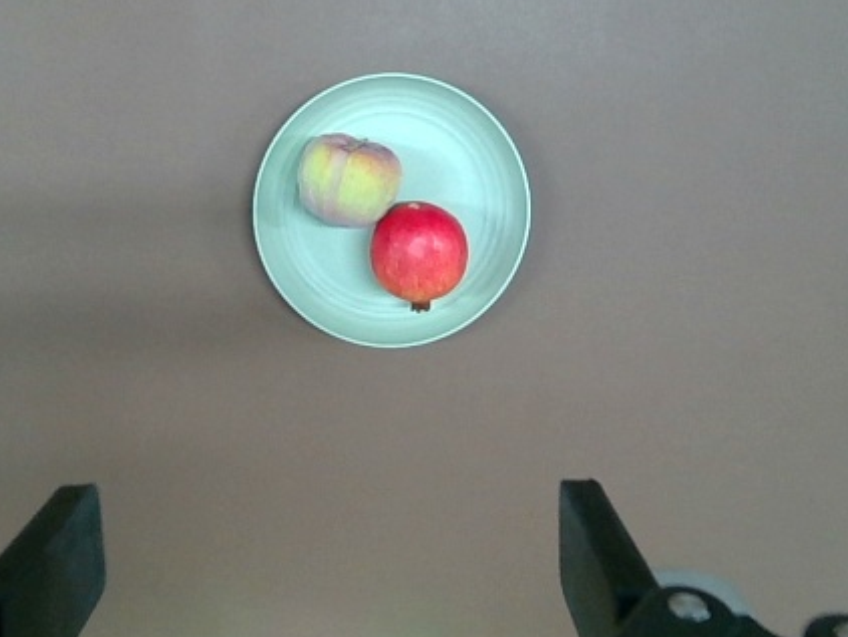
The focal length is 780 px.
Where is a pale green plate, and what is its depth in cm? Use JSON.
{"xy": [461, 159], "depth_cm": 64.0}
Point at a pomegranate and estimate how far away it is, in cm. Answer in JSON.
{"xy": [420, 240], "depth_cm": 58.6}
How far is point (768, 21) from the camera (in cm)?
63.1
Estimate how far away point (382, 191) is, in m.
0.587
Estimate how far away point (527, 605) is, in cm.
70.4
